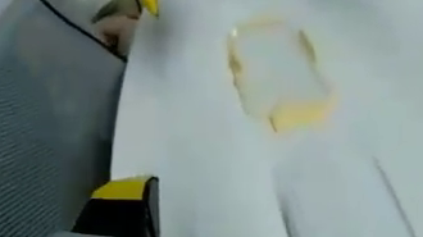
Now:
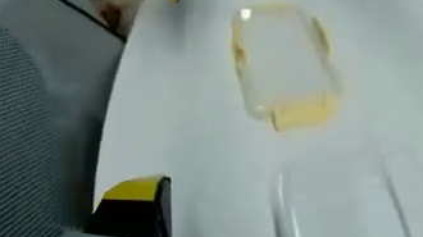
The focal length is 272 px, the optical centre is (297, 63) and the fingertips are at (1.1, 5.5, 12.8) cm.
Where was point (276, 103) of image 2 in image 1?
[272, 108]
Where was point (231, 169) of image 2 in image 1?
[236, 169]
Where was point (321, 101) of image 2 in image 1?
[314, 105]
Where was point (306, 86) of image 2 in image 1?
[299, 92]
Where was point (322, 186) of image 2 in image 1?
[321, 179]
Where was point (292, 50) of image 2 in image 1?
[283, 61]
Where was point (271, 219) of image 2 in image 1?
[278, 212]
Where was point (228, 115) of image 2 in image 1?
[228, 122]
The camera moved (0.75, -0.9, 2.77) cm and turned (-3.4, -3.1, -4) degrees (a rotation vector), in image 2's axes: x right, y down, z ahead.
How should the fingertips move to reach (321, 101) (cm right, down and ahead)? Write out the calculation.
Same point in image 1: (314, 105)
Lens distortion: small
Corrected for the turn = (314, 105) rotated by (3.4, 3.1, 4) degrees = (326, 90)
Parallax in y = 90 - 101 = -11 px
Pixels from centre = 90 - 63 = 27 px
Depth = (focal length * move down - pixels from centre * move ahead) / parallax = (272 * (-0.9) - 27 * 2.77) / (-11) = (-244.8 - 74.79) / (-11) = -319.59 / (-11) = 29.1 cm
Right of the camera = (x - centre x) * depth / focal length = (321 - 297) * 29.1 / 272 = 2.6 cm
Down from the camera = (y - centre y) * depth / focal length = (101 - 63) * 29.1 / 272 = 4.1 cm
Offset = (right, down, depth) - fingertips = (2.6, 4.1, 29.1) - (1.1, 5.5, 12.8) = (1.5, -1.4, 16.3) cm
If I closed now, would that point be between the fingertips? no
